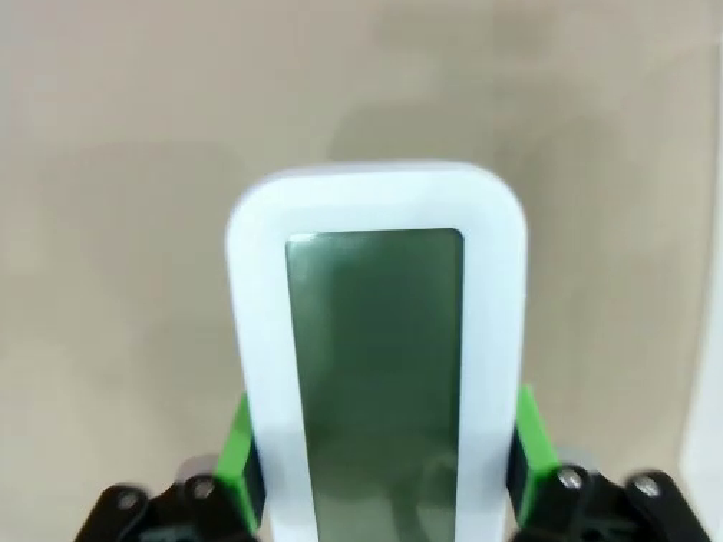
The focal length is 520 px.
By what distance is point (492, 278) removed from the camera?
0.106m

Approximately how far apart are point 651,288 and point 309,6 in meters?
0.231

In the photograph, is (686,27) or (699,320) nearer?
(686,27)

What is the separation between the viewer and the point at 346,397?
0.372ft

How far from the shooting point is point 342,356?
111mm

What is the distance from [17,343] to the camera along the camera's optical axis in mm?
283

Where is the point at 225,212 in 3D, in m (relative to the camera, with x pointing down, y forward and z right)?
(-0.029, 0.255, -0.068)

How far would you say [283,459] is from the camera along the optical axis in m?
0.118

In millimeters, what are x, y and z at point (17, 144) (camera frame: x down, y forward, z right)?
(-71, 247, -196)

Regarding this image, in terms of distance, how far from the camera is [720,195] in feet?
0.779

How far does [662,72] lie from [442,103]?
11.9cm

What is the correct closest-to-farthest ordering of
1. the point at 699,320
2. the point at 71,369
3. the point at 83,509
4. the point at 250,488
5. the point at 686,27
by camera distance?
the point at 250,488 → the point at 686,27 → the point at 699,320 → the point at 71,369 → the point at 83,509

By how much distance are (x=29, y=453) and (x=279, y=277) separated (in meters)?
0.327

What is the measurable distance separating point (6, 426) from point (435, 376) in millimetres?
342

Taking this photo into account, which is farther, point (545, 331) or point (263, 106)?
point (545, 331)

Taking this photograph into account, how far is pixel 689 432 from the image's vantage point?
275mm

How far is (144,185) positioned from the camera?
9.93 inches

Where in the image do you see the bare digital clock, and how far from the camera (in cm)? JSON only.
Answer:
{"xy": [376, 354], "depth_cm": 11.1}
